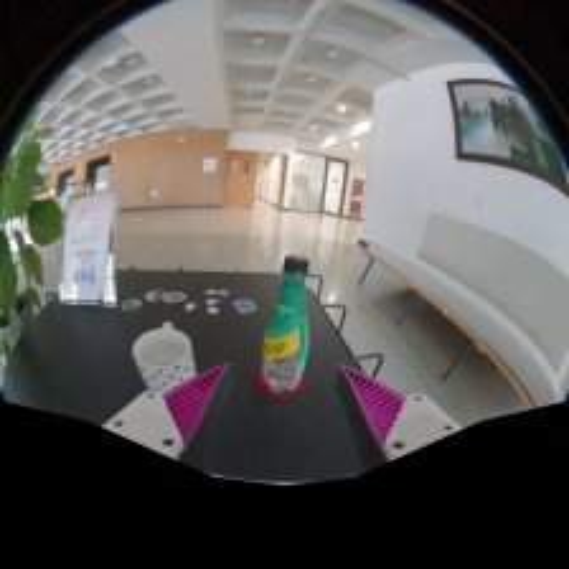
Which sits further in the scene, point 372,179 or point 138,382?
point 372,179

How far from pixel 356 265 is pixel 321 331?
2163 mm

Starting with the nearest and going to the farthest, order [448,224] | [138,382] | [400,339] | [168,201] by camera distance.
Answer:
[138,382] → [400,339] → [448,224] → [168,201]

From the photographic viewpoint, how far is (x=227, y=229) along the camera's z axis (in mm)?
3735

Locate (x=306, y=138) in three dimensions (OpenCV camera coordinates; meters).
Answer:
(0.752, -5.141, 6.616)

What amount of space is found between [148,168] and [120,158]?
1.492 metres

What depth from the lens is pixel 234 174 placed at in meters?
6.827

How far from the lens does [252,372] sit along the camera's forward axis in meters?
0.364

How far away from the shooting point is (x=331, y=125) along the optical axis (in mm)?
5275

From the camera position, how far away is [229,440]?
0.232 metres

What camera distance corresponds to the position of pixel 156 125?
4883 millimetres

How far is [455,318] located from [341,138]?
631.7cm

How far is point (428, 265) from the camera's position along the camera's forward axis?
1409mm

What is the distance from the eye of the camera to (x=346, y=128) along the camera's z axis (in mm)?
4849

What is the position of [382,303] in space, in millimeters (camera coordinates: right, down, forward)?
(744, 150, 1583)

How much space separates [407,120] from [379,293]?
241.1 cm

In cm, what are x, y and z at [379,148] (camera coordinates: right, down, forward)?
(147.3, -209.9, 274.0)

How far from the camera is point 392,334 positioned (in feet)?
3.890

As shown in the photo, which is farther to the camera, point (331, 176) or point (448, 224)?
point (331, 176)

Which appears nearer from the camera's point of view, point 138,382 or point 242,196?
point 138,382

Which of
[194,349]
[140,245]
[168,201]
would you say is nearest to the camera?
[194,349]

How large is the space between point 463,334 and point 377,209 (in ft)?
7.673

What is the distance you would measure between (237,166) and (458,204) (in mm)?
6969
